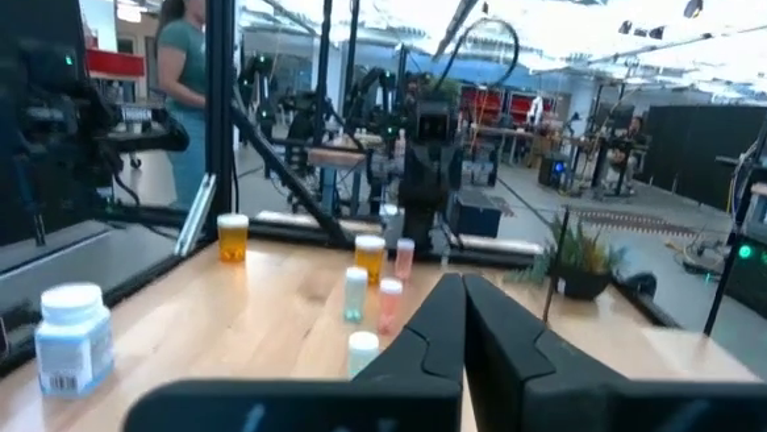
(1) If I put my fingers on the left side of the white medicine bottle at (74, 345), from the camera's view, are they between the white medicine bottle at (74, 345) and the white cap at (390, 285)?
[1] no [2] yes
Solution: 1
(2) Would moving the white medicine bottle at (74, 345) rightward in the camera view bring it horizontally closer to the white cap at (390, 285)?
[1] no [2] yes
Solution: 2
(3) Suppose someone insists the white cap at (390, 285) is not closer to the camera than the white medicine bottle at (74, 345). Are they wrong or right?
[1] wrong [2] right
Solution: 2
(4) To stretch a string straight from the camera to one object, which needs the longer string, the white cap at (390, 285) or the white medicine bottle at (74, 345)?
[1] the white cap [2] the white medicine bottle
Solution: 1
